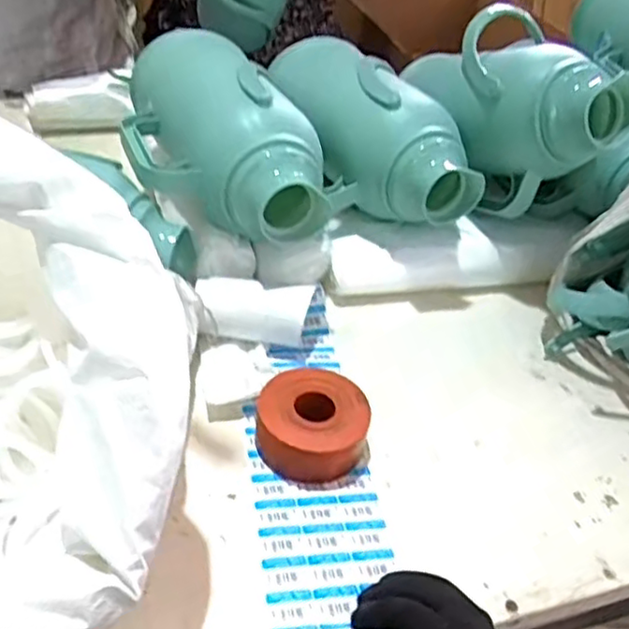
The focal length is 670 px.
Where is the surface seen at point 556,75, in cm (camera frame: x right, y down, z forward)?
(26.9, -26.6, 74.5)

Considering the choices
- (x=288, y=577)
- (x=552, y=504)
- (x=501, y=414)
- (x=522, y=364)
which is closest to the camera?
(x=288, y=577)

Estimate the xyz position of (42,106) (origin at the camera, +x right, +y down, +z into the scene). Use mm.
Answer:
(-394, -302, 970)

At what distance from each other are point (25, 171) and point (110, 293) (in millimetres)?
86

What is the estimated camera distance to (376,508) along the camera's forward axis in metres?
0.569

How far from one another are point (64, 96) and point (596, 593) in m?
0.910

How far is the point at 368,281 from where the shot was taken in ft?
2.542

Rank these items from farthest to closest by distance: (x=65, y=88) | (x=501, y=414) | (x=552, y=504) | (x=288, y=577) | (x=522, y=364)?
(x=65, y=88)
(x=522, y=364)
(x=501, y=414)
(x=552, y=504)
(x=288, y=577)

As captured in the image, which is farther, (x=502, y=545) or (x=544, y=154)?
(x=544, y=154)

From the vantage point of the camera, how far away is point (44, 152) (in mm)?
401

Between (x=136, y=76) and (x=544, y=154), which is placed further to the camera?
(x=136, y=76)

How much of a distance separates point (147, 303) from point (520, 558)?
36.7 centimetres

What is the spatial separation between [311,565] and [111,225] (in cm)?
29.9

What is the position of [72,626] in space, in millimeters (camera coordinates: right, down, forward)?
(-122, 158, 338)

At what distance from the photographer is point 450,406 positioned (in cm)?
66.6

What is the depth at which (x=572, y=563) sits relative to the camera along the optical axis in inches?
21.65

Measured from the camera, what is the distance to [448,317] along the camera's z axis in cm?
78.6

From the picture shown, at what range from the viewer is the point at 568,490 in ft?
2.006

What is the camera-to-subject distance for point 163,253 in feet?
2.145

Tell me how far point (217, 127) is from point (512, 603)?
50.8cm

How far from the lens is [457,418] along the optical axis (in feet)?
2.142

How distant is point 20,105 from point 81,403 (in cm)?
86.2

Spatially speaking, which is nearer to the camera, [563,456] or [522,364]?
[563,456]
